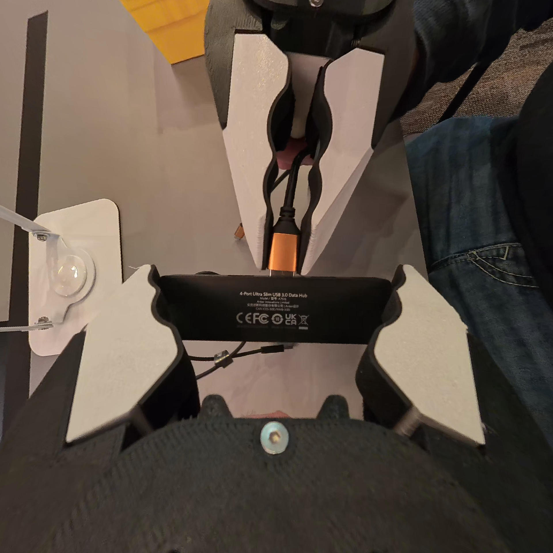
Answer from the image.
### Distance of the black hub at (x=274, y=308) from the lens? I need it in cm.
11 centimeters

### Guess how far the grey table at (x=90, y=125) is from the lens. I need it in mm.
389 millimeters

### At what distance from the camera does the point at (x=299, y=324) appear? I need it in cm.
11 centimeters

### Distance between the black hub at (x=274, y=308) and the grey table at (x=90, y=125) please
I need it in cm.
50 centimeters

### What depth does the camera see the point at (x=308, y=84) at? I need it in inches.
5 inches

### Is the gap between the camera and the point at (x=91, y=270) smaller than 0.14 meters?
No

